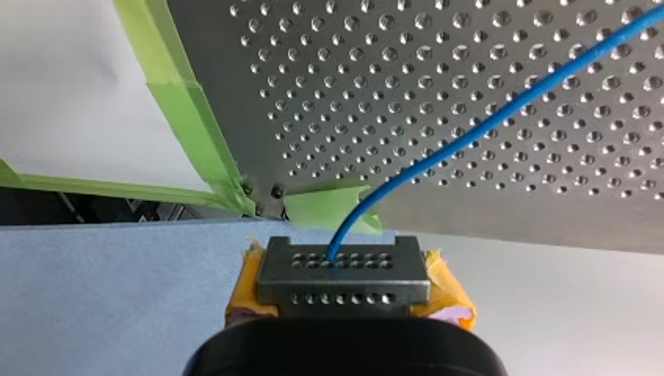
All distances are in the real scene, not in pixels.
how far point x=476, y=80 from point x=483, y=259
Answer in a sentence.
As the crow flies, point x=476, y=80 to point x=483, y=259 is 478 mm.

Need depth of point x=531, y=290 from the camera. Answer in a sentence.
The z-distance from the camera to point x=531, y=290 is 675 mm.

Give me the direct distance from point x=464, y=119 to point x=511, y=218. Answer in a sentence.
The vector from point x=464, y=119 to point x=511, y=218 has a length of 105 mm.

Can you tell how far point x=483, y=259 is from the camera? Answer in a sentence.
From where the picture was taken, point x=483, y=259 is about 708 mm away.

Please compute the straight-line distance between point x=458, y=44 and point x=531, y=290. Answer in a sentence.
Going straight from point x=458, y=44 to point x=531, y=290 covers 511 mm.

Is point x=194, y=187 or is point x=464, y=119 the farther one from the camera? Answer in a sentence.
Of point x=194, y=187 and point x=464, y=119, the one farther from the camera is point x=194, y=187.

From the camera, how far is point x=476, y=80? Answer in a sentence.
The depth of point x=476, y=80 is 279 mm.

